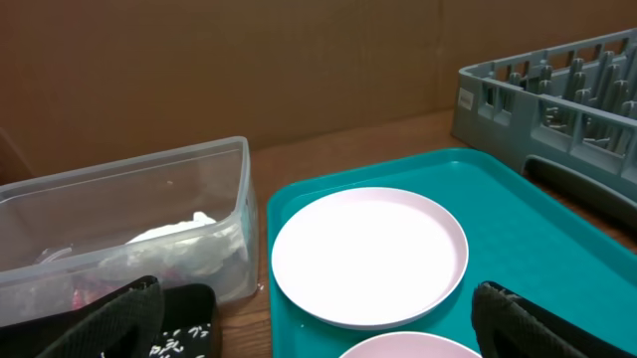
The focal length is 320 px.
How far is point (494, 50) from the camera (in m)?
0.589
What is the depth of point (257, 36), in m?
0.522
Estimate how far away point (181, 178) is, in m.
0.414
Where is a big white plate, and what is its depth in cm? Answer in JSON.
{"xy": [370, 250], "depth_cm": 33.1}
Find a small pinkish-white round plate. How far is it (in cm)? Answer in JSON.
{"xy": [385, 342], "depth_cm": 20.1}
